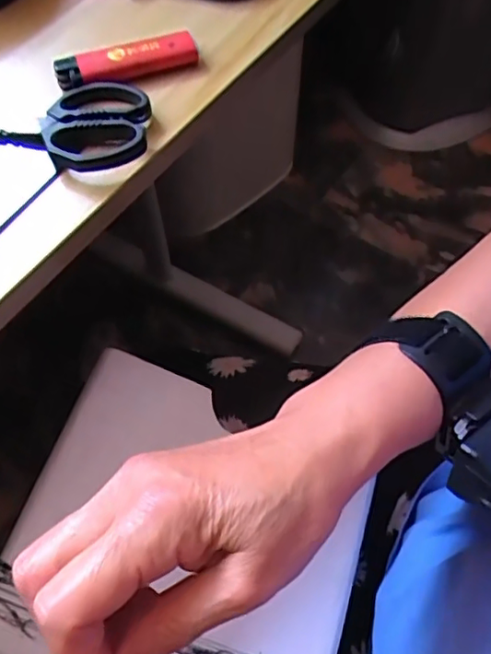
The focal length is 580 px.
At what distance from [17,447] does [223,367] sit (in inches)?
27.50

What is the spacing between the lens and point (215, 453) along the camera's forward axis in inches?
9.05

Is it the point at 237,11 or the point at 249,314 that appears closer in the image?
the point at 237,11

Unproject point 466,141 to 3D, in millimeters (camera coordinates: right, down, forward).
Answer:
(568, -477, 1499)

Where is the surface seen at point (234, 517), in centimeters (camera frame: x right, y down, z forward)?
(-0.4, 6.8, 20.8)

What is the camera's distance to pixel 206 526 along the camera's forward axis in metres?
0.206

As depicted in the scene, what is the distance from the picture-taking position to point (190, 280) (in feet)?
3.990

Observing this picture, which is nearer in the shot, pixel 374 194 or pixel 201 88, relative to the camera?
pixel 201 88

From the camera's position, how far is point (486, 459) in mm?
264

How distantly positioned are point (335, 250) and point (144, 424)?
1.004 m

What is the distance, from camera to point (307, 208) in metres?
1.405

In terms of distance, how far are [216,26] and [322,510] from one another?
289mm

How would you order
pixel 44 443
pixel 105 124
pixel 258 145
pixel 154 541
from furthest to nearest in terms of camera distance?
pixel 258 145 > pixel 44 443 > pixel 105 124 > pixel 154 541

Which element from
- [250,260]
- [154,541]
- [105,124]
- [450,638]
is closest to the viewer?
[154,541]

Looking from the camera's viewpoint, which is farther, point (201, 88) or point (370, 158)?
point (370, 158)

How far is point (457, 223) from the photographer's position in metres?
1.342

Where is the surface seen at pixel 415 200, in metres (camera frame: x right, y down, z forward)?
(0.411, -0.307, 1.415)

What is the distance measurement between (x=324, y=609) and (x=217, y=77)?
32.9 cm

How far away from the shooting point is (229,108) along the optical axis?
1107mm

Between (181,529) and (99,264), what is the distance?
3.344 ft

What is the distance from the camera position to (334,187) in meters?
1.409

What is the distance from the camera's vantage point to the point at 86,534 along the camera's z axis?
212 mm

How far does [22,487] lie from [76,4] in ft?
2.915
